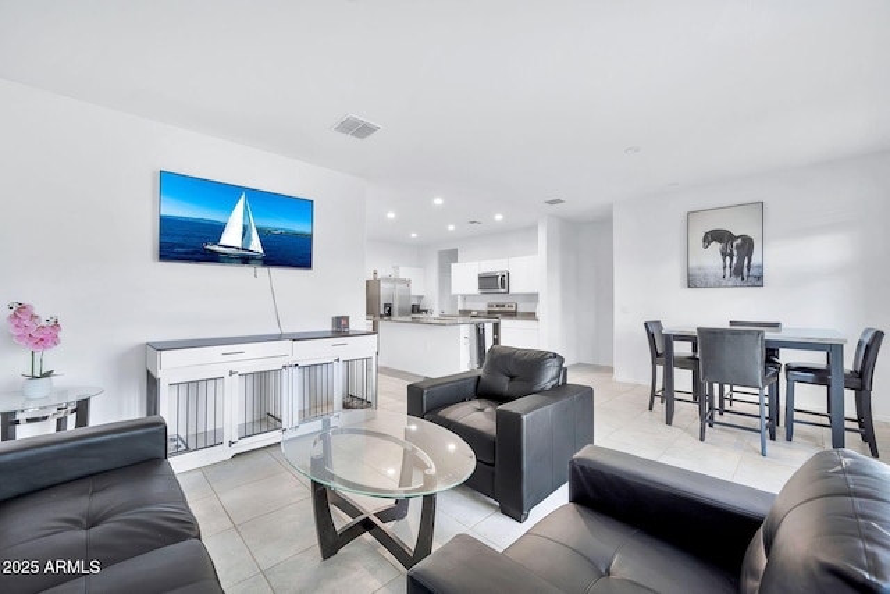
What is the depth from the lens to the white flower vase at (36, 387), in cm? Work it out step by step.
Opposite edges: (22, 388), (52, 388)
True size parallel to the image plane ~ 17.7 cm
Size in the image = 52 - 22 = 30 px
Focal length ~ 370 px
Distance from the camera = focal length * true size / size in the image = 370 * 17.7 / 30 = 218.3 cm
